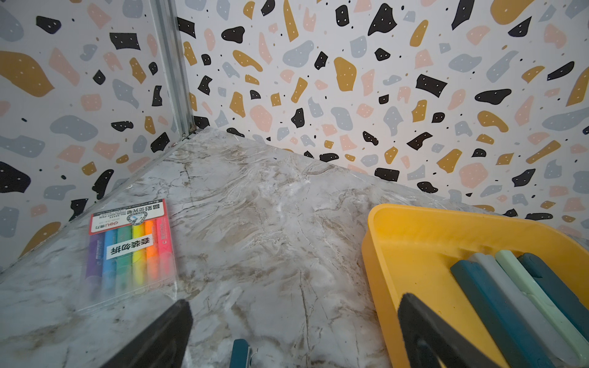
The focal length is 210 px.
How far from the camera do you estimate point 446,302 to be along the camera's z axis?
0.944ft

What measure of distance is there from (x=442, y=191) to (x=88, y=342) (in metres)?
0.639

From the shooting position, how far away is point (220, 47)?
418 millimetres

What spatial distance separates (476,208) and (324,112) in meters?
0.393

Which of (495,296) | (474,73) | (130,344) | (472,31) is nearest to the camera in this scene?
(130,344)

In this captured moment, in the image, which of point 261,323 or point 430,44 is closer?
point 261,323

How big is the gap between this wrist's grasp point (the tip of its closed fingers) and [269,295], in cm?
18.5

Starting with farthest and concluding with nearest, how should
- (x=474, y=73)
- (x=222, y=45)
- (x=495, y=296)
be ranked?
(x=222, y=45) → (x=474, y=73) → (x=495, y=296)

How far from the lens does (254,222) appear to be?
13.34 inches

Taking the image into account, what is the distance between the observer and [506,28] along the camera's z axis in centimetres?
31.0

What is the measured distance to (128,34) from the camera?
1.168 ft

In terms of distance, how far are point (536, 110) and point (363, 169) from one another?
0.986 feet

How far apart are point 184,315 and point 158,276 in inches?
7.83

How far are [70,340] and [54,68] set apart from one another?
12.61 inches

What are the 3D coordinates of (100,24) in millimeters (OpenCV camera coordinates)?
(-289, -239, 315)

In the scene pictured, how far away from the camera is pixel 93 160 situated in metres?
0.356

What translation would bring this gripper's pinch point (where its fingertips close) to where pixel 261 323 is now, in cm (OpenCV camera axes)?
(-3.4, 9.2, 14.5)

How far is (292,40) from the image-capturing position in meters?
0.383

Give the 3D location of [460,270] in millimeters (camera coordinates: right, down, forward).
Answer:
(251, 110, 306)

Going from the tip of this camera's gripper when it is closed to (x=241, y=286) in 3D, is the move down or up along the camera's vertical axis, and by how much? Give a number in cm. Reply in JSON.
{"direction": "down", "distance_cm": 6.4}

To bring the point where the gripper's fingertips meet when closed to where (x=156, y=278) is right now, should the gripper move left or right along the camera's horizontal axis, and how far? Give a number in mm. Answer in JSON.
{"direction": "left", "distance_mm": 160}

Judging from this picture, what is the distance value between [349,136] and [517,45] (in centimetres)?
27.6

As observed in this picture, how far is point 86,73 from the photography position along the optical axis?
12.39 inches

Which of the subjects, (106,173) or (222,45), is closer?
(106,173)

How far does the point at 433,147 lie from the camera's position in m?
0.435

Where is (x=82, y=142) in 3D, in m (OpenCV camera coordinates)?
(-0.336, -0.075, 0.333)

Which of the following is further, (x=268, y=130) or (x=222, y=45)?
(x=268, y=130)
